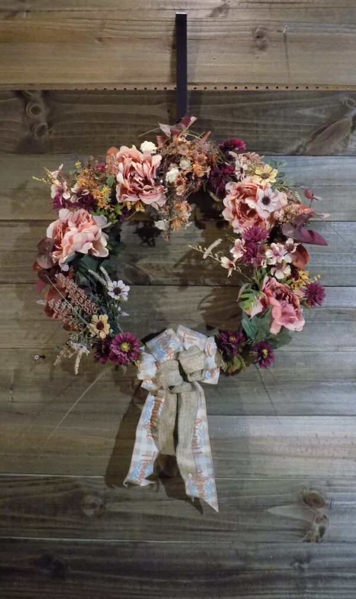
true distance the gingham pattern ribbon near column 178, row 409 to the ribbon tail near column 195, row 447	0.087 m
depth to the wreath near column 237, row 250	1.063 m
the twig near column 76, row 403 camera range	1.190 m
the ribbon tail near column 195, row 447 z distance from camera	1.116 m
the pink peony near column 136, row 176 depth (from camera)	1.047 m
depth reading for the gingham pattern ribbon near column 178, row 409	1.110 m
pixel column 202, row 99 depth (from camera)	1.207 m
